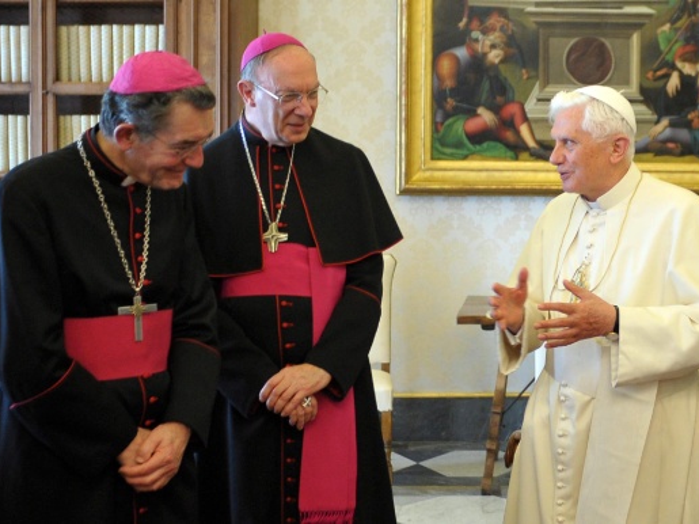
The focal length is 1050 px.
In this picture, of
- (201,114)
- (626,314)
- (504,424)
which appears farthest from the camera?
(504,424)

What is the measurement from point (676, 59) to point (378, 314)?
350 centimetres

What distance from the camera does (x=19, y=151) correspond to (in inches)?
206

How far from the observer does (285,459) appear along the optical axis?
298 centimetres

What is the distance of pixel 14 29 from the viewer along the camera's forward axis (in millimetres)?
5208

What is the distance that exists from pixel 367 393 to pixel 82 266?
1065 mm

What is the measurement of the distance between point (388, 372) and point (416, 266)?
0.86 meters

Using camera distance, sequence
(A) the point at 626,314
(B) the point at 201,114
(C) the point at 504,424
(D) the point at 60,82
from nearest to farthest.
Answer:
(B) the point at 201,114 → (A) the point at 626,314 → (D) the point at 60,82 → (C) the point at 504,424

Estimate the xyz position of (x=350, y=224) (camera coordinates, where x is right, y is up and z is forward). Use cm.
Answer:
(0, 11, 313)

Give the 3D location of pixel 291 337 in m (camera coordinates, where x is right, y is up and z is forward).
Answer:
(-0.17, -0.21, 3.00)

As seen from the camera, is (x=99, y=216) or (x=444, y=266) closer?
(x=99, y=216)

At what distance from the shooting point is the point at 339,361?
9.65 ft

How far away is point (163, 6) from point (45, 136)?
0.86 meters

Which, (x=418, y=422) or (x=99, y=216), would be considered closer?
(x=99, y=216)

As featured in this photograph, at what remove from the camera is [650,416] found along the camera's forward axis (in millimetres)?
3068

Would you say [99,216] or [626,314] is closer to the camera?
[99,216]

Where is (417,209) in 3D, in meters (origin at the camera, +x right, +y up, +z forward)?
(0.39, 0.30, 6.05)

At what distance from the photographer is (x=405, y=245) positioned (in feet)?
20.0

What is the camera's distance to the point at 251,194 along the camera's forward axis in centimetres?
308

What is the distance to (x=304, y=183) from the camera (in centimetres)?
312

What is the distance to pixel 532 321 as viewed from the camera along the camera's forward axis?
10.7ft

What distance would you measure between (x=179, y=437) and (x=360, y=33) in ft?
13.0

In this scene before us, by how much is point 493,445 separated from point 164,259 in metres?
3.15
